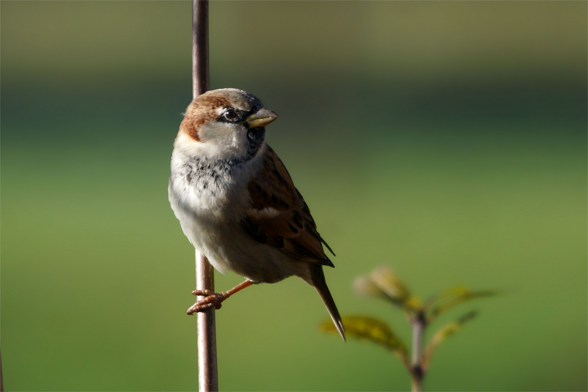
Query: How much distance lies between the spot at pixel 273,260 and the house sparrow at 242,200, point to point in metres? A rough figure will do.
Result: 0.04 m
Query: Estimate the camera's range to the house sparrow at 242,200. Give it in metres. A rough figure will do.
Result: 0.40 m
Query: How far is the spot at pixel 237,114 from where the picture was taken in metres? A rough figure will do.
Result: 0.38 m
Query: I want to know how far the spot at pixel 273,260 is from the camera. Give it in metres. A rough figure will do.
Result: 0.42 m
